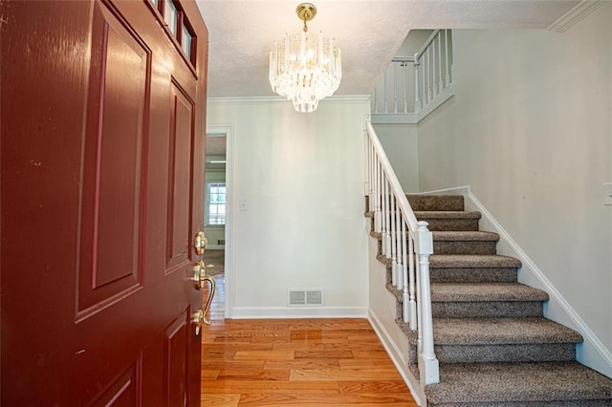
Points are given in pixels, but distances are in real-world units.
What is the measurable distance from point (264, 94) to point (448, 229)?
90.8 inches

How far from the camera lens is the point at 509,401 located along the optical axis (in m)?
1.50

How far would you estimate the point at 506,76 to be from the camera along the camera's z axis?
2.46m

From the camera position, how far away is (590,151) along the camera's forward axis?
1717 mm

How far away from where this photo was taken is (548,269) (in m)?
2.03

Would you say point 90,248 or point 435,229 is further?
point 435,229

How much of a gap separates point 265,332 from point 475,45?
11.5 ft

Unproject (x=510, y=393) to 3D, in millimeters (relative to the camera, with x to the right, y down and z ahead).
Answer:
(1063, 988, 1496)

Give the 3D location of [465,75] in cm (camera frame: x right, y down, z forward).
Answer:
(171, -137, 308)

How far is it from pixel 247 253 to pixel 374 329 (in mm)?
1454

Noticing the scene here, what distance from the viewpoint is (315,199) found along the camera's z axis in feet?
10.1

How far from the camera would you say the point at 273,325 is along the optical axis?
9.19ft

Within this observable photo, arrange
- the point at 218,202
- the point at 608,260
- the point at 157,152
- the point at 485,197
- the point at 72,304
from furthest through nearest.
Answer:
the point at 218,202 → the point at 485,197 → the point at 608,260 → the point at 157,152 → the point at 72,304

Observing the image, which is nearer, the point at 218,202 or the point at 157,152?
the point at 157,152

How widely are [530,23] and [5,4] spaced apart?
2.52 meters

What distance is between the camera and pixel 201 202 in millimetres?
1092

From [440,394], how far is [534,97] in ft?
7.11

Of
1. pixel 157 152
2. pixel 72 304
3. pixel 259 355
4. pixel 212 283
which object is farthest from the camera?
pixel 259 355

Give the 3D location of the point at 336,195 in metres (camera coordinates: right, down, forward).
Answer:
(0.32, -0.09, 3.06)

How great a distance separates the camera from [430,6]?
1657mm

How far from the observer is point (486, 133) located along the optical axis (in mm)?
2742

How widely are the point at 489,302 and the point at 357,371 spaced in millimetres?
1044

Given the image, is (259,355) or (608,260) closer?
(608,260)
